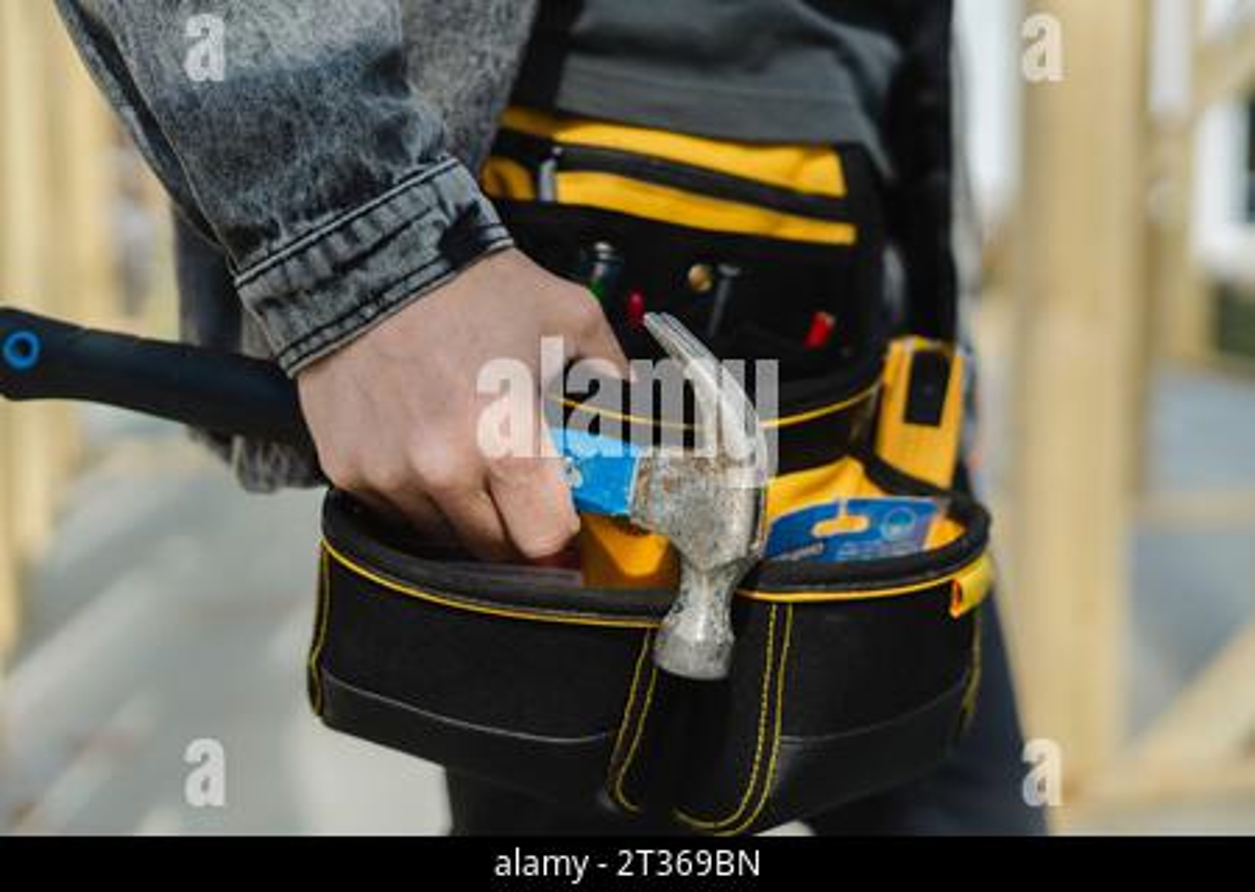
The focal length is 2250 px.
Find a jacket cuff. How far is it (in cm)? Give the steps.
Position in the image: (369, 263)
Edge pixels: (263, 324), (486, 199)
Size in the image = √((486 − 263)² + (324 − 199)²) = 256 px
Physical size ≈ 9.3 cm
Distance from the camera = focal length × physical size ÷ size in the image = 2250 × 9.3 ÷ 256 = 81.7 cm
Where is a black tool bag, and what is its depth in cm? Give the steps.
Position in the image: (796, 623)
Edge pixels: (589, 806), (818, 149)
Size in the image = √((818 − 589)² + (806 − 149)²) = 696 px
Physical size ≈ 27.6 cm
Distance from the camera = focal length × physical size ÷ size in the image = 2250 × 27.6 ÷ 696 = 89.2 cm
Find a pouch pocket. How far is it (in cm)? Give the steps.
Position in the image: (628, 717)
Edge pixels: (310, 667), (969, 684)
Size in the image = √((969 − 310)² + (684 − 667)²) = 659 px
Physical size ≈ 25.7 cm
Distance from the camera = focal length × physical size ÷ size in the image = 2250 × 25.7 ÷ 659 = 87.7 cm
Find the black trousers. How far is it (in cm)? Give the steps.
Position in the image: (882, 815)
Edge pixels: (453, 826), (1022, 765)
Size in the image = √((1022 − 453)² + (826 − 765)²) = 572 px
Physical size ≈ 27.6 cm
Distance from the camera = focal length × physical size ÷ size in the image = 2250 × 27.6 ÷ 572 = 108.6 cm
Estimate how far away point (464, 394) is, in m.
0.807
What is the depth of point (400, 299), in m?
0.820
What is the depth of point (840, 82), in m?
0.984
